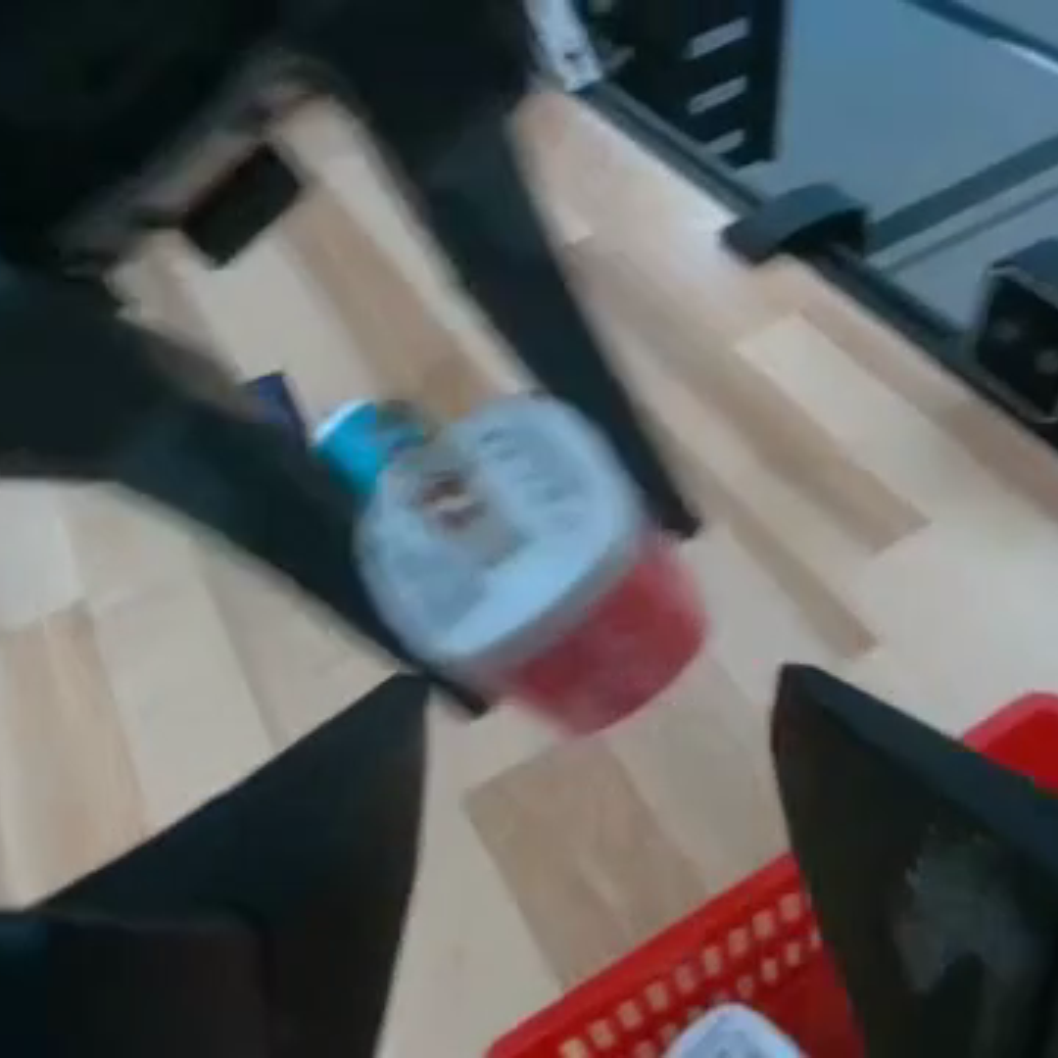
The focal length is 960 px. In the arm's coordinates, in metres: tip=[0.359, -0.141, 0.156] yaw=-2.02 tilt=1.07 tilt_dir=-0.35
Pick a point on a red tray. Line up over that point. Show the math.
Red tray: at (742, 953)
Spot straight below the gripper: (685, 1008)
Offset right in the image ≈ 0.014 m
Offset up in the image ≈ 0.011 m
Image right, in the arm's axes = (cos(yaw), sin(yaw)) = (cos(-2.02), sin(-2.02)) = (-0.434, -0.901)
Image up, in the arm's axes = (-sin(yaw), cos(yaw)) = (0.901, -0.434)
Move = offset right × image right + offset up × image up = 0.014 × (-0.434, -0.901) + 0.011 × (0.901, -0.434) = (0.004, -0.017) m
Target = tip + move = (0.359, -0.141) + (0.004, -0.017) = (0.363, -0.158) m
Length of the move = √(0.004² + (-0.017)²) = 0.017 m
Lined up before the move (within 0.02 m)? 0.017 < 0.02, so yes
